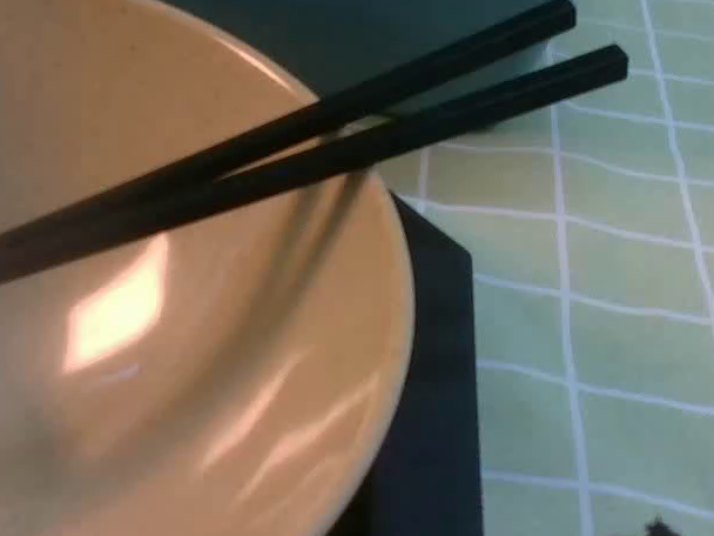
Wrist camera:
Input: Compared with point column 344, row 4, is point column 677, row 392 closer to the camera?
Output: yes
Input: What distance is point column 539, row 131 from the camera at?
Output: around 360 millimetres
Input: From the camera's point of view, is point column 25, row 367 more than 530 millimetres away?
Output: no
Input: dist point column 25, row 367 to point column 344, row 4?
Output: around 152 millimetres
